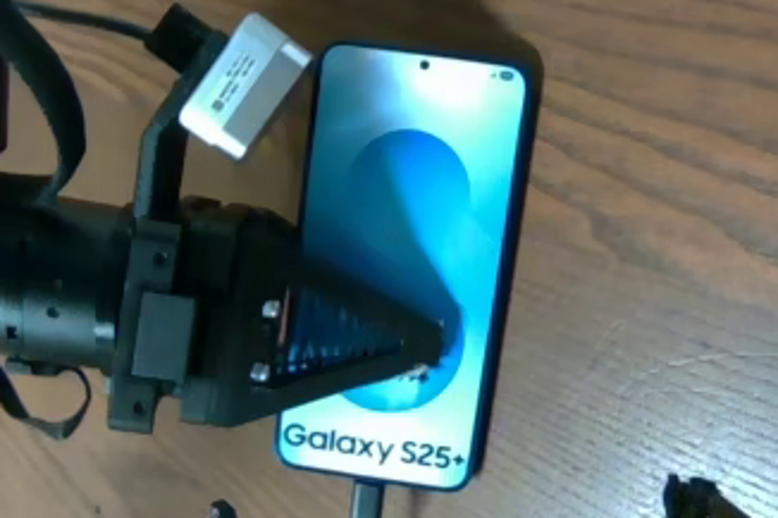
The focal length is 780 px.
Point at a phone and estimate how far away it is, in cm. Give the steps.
Position in the image: (416, 182)
Edges: (381, 480), (431, 53)
Size in pixels = √((431 - 381)² + (480 - 53)²) = 430 px
Real size ≈ 15.8 cm
Distance from the camera = focal length × real size / size in pixels = 780 × 15.8 / 430 = 28.7 cm
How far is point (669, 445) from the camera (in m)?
0.244
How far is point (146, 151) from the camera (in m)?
0.238
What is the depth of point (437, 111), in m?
0.274
